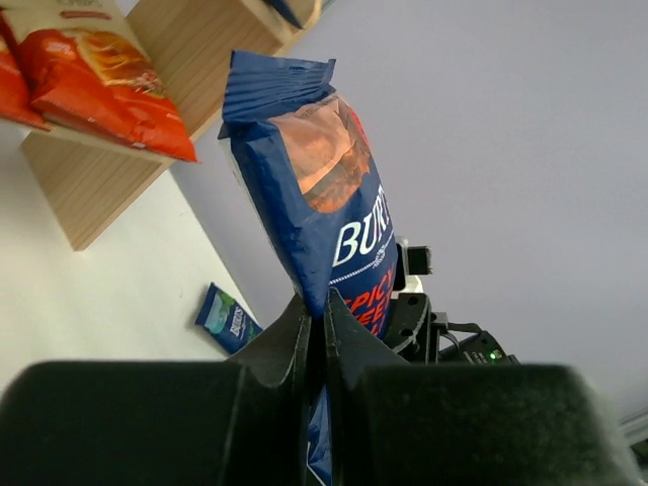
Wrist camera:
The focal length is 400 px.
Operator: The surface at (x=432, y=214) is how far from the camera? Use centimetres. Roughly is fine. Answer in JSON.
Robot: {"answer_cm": 80}
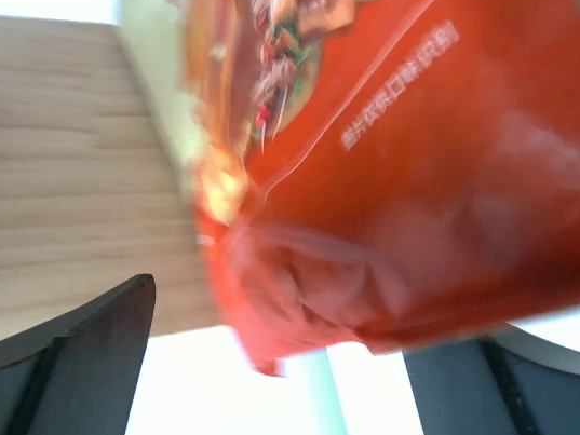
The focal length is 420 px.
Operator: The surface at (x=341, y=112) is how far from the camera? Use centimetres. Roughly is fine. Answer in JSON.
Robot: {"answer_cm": 10}
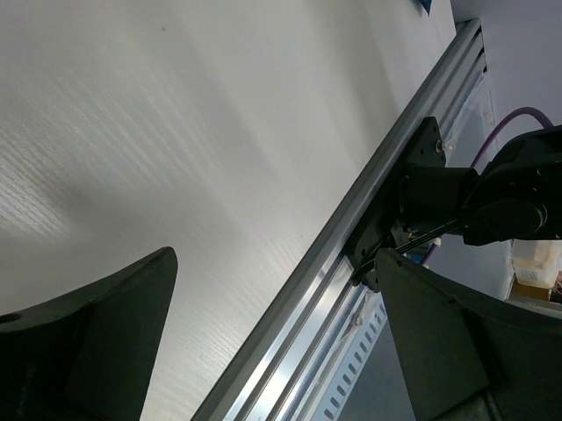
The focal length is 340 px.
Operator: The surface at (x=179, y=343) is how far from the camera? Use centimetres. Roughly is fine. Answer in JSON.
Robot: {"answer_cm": 19}
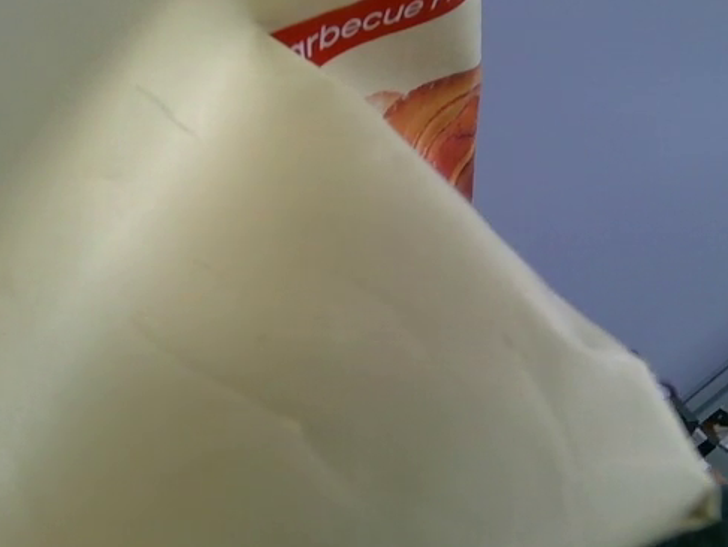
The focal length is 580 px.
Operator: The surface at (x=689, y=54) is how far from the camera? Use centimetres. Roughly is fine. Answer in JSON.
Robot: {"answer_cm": 65}
